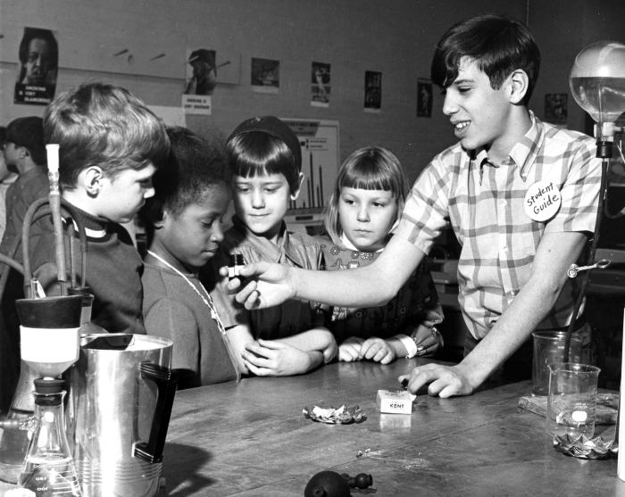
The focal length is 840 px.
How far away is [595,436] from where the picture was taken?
1.60 m

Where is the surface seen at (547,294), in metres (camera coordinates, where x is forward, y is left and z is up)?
(2.03, -0.56, -0.11)

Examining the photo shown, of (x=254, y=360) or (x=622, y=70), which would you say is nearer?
(x=622, y=70)

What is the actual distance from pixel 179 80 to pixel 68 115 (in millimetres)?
2319

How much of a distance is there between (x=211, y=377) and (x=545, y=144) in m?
1.07

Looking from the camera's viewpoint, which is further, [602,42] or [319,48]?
[319,48]

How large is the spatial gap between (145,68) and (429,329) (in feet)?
7.02

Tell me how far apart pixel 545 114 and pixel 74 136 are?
5556 millimetres

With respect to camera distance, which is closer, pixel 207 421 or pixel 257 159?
pixel 207 421

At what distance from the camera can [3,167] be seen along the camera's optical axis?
3637mm

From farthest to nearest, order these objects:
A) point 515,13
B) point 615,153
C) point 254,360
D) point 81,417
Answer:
point 515,13, point 615,153, point 254,360, point 81,417

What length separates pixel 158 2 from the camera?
4.10 m

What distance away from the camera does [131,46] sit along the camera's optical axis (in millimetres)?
3994

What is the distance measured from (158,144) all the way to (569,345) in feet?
3.40

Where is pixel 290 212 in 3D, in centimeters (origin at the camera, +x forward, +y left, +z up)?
(480, 12, 20)

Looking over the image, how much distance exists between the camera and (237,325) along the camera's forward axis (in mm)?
2279

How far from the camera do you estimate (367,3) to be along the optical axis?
5.42 meters

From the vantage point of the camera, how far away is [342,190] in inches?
110

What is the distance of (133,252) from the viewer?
204 centimetres

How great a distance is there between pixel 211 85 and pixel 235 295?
7.75 ft

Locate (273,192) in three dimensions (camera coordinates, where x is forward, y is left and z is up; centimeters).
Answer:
(246, 11, 16)

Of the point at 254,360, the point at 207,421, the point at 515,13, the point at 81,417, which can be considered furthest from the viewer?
the point at 515,13

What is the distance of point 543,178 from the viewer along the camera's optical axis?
223 cm
